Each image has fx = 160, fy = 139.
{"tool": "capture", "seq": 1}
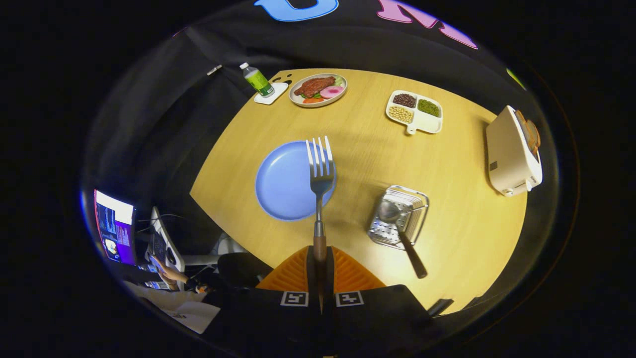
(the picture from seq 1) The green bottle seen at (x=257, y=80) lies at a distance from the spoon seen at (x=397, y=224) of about twenty-six inches.
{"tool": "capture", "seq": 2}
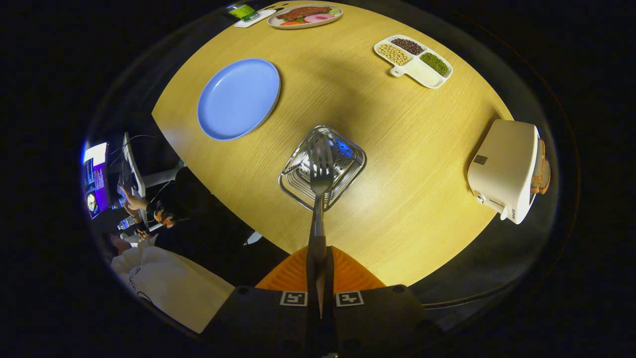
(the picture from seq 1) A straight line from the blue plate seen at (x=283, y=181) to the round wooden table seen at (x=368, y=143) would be nine inches long.
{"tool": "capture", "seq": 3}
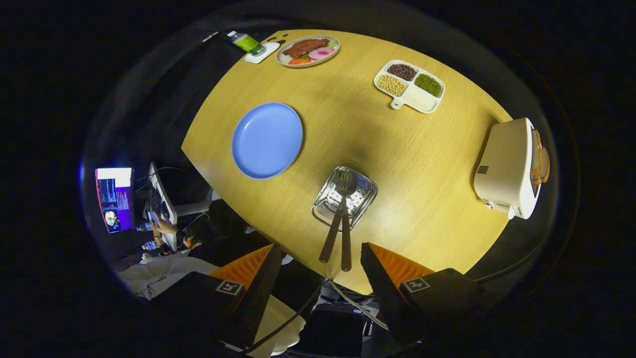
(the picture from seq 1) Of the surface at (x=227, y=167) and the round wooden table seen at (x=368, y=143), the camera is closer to the round wooden table seen at (x=368, y=143).
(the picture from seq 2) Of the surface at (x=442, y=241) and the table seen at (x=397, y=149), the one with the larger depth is the surface at (x=442, y=241).
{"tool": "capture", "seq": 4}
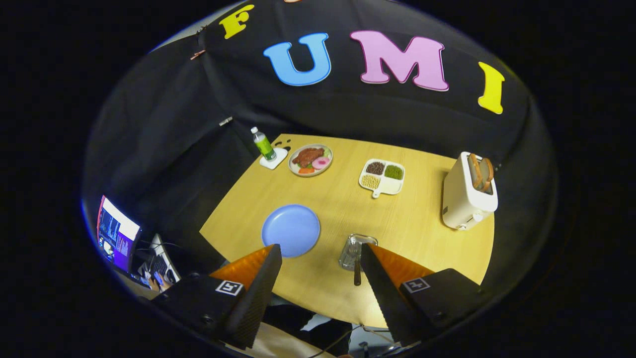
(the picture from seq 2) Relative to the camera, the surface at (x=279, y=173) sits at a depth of twelve inches.
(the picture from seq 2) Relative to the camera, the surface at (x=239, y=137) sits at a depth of eleven inches.
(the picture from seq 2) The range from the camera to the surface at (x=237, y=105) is ten inches.
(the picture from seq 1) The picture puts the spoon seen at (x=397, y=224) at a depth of eleven inches.
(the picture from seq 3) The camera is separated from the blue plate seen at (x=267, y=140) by fifteen inches.
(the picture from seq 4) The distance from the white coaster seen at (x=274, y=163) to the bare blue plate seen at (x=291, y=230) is sixteen inches.
